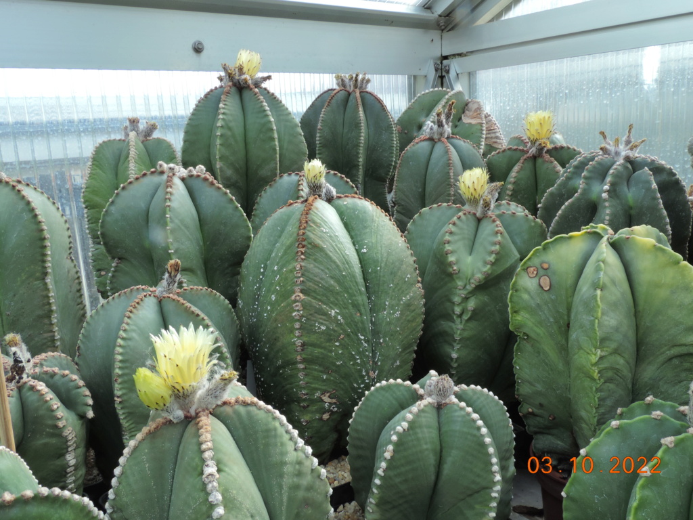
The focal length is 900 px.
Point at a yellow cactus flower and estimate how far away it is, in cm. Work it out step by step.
Pixel: (183, 357)
Edges: (175, 394), (191, 323)
Size in pixels = sqrt((191 - 175)**2 + (394 - 323)**2) = 73 px
Physical size ~ 4.3 cm
Distance = focal length * physical size / size in pixels = 900 * 4.3 / 73 = 53.0 cm
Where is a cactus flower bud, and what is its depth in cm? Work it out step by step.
Pixel: (152, 388)
Edges: (137, 369), (166, 406)
Size in pixels = sqrt((166 - 137)**2 + (406 - 369)**2) = 47 px
Physical size ~ 2.8 cm
Distance = focal length * physical size / size in pixels = 900 * 2.8 / 47 = 53.6 cm
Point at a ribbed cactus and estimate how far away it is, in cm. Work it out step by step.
Pixel: (327, 309)
Edges: (317, 455), (338, 195)
Size in pixels = sqrt((338 - 317)**2 + (455 - 195)**2) = 261 px
Physical size ~ 21.1 cm
Distance = focal length * physical size / size in pixels = 900 * 21.1 / 261 = 72.8 cm
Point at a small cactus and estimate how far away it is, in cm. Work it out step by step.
Pixel: (243, 133)
Edges: (239, 52), (249, 219)
Size in pixels = sqrt((249 - 239)**2 + (219 - 52)**2) = 167 px
Physical size ~ 18.4 cm
Distance = focal length * physical size / size in pixels = 900 * 18.4 / 167 = 99.2 cm
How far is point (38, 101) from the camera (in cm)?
129.5
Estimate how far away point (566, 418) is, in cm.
72.2
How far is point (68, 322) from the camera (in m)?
0.833
